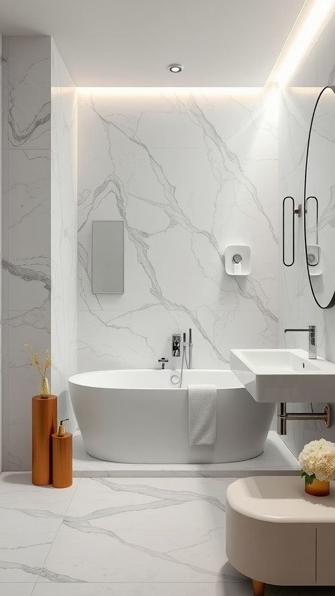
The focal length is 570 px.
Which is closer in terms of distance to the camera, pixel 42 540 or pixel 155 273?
pixel 42 540

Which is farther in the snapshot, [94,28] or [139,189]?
[139,189]

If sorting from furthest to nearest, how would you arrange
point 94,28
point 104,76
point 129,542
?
point 104,76, point 94,28, point 129,542

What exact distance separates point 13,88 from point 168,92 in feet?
4.62

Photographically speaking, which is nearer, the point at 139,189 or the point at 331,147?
the point at 331,147

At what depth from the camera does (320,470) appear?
2.21m

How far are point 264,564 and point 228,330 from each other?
259 cm

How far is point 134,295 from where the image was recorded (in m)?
4.62

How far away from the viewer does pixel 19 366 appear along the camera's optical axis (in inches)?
145

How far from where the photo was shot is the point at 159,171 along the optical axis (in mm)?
4615

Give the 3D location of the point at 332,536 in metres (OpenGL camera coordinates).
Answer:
(0.61, -0.88, -2.07)

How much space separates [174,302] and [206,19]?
2093mm

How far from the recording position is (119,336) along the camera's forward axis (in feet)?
15.1

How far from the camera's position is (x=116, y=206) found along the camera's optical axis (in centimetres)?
463

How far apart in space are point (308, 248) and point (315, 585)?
1990 millimetres

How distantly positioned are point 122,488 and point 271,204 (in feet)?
8.28

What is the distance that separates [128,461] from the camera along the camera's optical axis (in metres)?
3.70

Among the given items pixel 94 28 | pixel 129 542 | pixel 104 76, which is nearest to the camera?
pixel 129 542

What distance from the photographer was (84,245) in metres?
4.65

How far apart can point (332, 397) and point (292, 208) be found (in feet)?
6.36

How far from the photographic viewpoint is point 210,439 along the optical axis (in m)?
3.59

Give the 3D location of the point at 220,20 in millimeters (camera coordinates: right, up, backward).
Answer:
(319, 1682, -3438)

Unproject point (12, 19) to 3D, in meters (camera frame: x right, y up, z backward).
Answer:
(-0.94, 1.68, -3.45)
